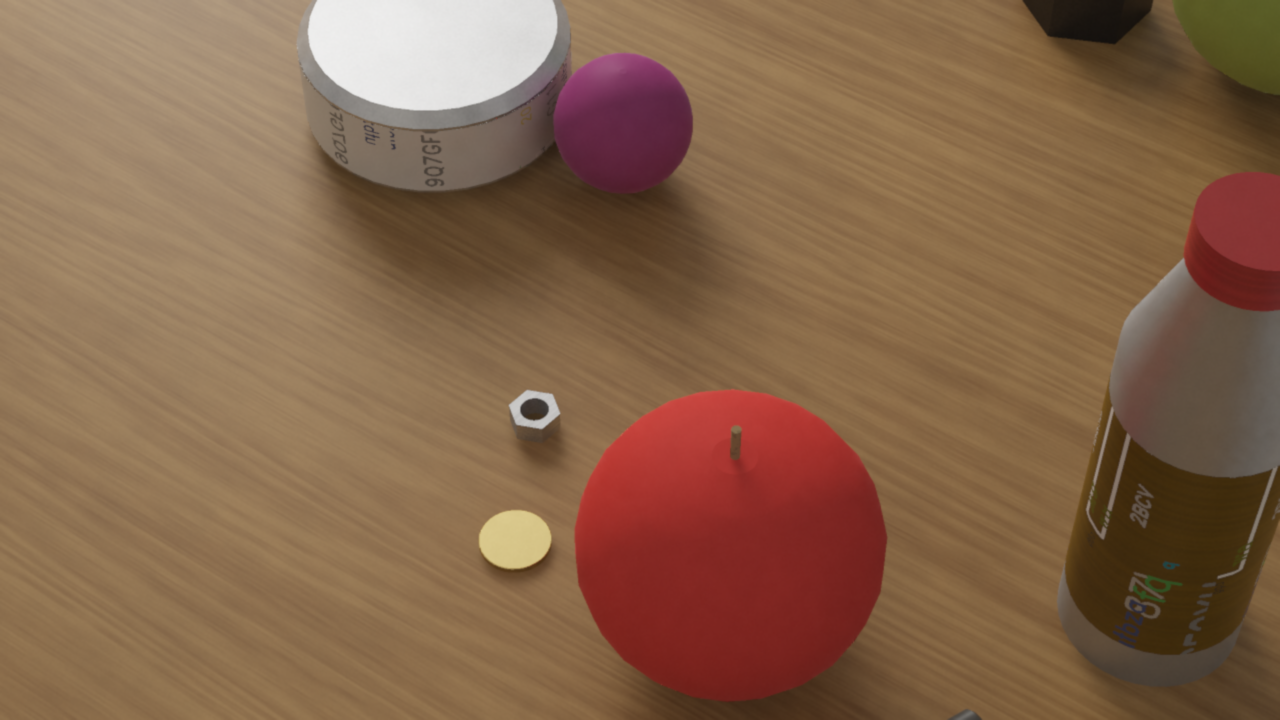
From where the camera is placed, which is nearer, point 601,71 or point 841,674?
point 841,674

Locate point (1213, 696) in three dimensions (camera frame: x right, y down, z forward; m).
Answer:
(0.149, 0.087, 0.602)

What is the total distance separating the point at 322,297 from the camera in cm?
69.1

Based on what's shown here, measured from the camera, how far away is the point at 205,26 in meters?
0.770

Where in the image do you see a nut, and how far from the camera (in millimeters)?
[531,406], 660 millimeters

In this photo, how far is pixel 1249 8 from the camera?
70.4 cm

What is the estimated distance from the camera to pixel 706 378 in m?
0.671

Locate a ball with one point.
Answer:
[623,123]

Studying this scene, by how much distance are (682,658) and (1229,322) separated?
15.2cm

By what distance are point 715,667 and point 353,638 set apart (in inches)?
4.23

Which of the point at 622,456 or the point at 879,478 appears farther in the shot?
the point at 879,478

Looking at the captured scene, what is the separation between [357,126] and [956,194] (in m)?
0.186

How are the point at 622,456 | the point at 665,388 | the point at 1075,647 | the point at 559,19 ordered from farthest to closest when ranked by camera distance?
1. the point at 559,19
2. the point at 665,388
3. the point at 1075,647
4. the point at 622,456

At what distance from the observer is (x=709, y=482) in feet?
1.824

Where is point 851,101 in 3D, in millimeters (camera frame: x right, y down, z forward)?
(68, -83, 748)

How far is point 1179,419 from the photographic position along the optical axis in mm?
527

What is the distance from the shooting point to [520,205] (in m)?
0.717

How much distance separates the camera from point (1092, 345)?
68.0 cm

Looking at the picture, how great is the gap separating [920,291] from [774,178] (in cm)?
6.3
